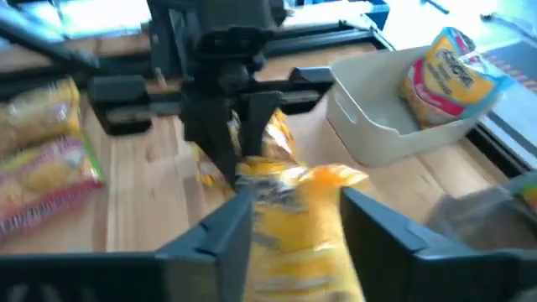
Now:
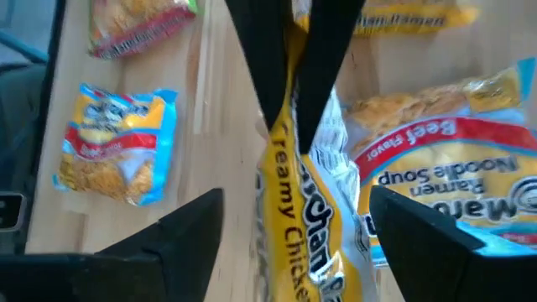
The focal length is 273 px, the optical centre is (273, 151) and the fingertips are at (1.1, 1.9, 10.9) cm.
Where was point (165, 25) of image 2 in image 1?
[70, 196]
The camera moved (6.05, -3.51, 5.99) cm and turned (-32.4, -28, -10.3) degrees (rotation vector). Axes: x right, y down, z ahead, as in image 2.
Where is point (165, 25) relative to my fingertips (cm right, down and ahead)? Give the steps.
In image 1: (70, 196)
Lens distortion: small
Without the rotation = (70, 196) rotated by (32.4, 28, 10.3) degrees = (233, 16)
Disparity in x = 233 - 165 = 68 px
Pixels from centre = 233 - 273 = -40 px
Depth = (focal length × move right - pixels from centre × move ahead) / disparity = (273 × 6.05 - (-40) × 5.99) / 68 = (1651.65 - (-239.6)) / 68 = 1891.25 / 68 = 27.8 cm
Right of the camera ≈ -11.1 cm
Down from the camera ≈ -13.0 cm
Offset = (right, down, depth) - fingertips = (-11.1, -13.0, 27.8) - (1.1, 1.9, 10.9) = (-12.2, -14.9, 16.9) cm
Between the fingers? no
